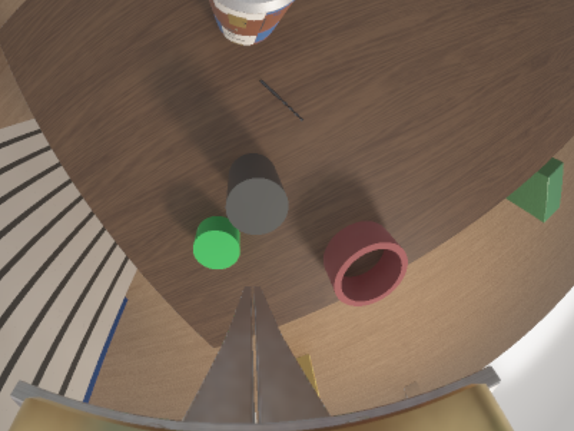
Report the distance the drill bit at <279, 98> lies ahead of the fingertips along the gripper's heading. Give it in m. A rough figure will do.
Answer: 0.19 metres
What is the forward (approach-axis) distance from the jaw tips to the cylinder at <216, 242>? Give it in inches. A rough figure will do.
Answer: 7 inches
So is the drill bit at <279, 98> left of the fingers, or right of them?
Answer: right
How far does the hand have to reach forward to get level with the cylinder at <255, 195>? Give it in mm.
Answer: 122 millimetres
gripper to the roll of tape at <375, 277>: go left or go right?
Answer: right
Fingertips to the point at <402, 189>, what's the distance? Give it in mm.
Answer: 274 millimetres
